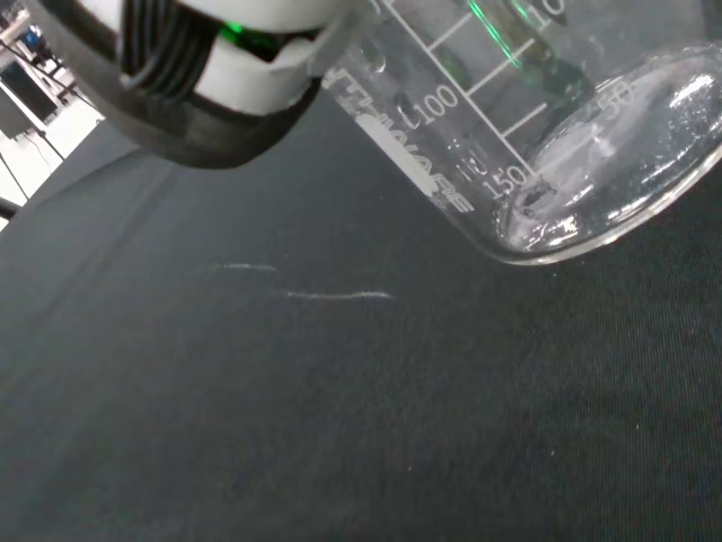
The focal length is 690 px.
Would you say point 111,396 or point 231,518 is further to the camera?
point 111,396

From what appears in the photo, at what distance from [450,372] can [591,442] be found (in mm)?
51

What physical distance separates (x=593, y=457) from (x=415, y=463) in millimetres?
48

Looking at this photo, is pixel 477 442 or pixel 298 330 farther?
pixel 298 330

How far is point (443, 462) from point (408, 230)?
0.372 ft

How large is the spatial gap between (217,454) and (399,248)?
0.101 meters

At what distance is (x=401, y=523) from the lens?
0.578ft

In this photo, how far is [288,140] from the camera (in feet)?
1.379

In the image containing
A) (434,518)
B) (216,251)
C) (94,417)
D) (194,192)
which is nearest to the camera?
(434,518)

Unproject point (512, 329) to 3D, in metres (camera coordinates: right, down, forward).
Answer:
(0.044, 0.017, 0.204)

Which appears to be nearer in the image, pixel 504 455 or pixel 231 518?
pixel 504 455

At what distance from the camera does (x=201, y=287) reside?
33.9cm

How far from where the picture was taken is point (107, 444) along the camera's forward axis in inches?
11.02

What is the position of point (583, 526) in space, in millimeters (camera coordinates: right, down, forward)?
(47, 55, 150)

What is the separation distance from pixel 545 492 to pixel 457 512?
0.022m

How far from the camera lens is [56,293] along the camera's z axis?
44.6 centimetres

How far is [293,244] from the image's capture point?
1.045 feet

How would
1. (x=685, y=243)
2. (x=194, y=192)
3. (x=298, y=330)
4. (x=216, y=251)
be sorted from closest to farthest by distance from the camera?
1. (x=685, y=243)
2. (x=298, y=330)
3. (x=216, y=251)
4. (x=194, y=192)

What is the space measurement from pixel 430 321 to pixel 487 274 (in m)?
0.025

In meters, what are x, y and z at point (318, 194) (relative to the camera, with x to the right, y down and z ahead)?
(-0.023, -0.039, 0.343)

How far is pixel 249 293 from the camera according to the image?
0.307m

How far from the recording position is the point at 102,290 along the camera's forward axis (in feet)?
1.335

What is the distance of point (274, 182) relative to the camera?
15.13 inches
